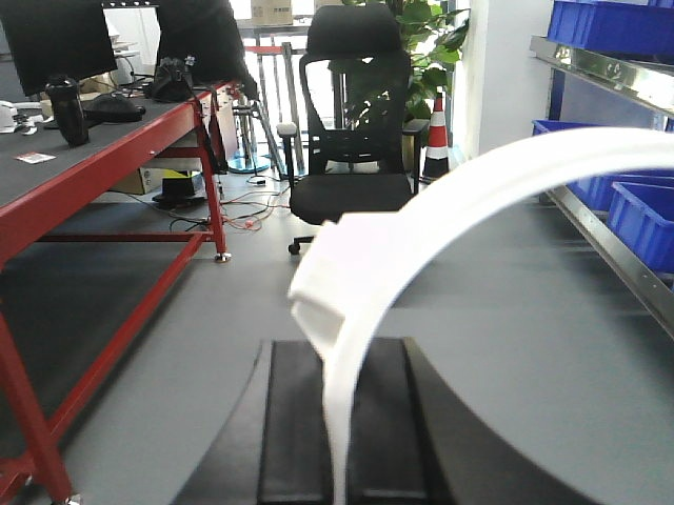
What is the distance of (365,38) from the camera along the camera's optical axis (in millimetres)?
2152

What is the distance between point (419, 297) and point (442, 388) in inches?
80.12

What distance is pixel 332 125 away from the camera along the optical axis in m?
2.34

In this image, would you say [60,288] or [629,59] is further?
[60,288]

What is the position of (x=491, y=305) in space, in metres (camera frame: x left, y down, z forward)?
(-0.598, 0.266, 2.009)

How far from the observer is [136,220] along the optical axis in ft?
9.66

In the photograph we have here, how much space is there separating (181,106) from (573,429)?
5.737ft

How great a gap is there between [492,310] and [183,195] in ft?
6.51

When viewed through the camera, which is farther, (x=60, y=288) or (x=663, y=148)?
(x=60, y=288)

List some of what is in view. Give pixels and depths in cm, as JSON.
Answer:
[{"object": "blocky fitting", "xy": [321, 268], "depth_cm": 9.3}]

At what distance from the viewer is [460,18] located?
3.14 m

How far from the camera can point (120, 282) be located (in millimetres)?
2350

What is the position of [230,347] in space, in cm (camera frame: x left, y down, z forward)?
(38.3, 40.3, 188.4)

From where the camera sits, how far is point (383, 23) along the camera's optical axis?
2.13 m

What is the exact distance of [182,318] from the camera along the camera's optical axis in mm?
2076

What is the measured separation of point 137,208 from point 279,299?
141.6cm

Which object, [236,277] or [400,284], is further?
[236,277]

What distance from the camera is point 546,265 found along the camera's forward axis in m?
2.24
